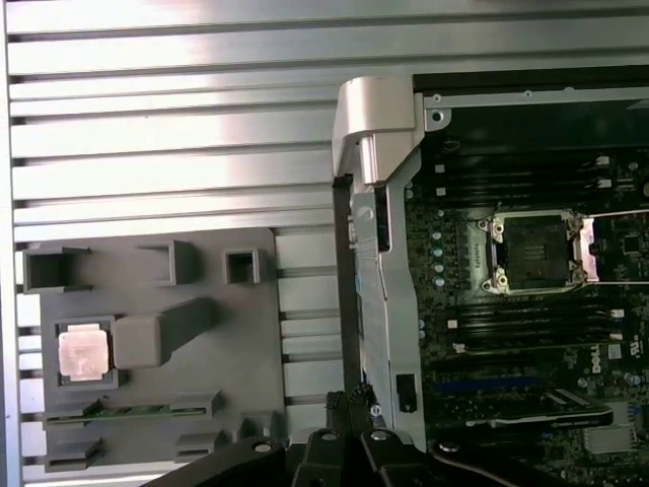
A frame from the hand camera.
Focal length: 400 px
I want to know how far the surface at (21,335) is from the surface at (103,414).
about 11.4 centimeters
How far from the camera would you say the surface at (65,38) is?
about 38.2 centimeters
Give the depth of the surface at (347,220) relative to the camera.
about 36.1 centimeters
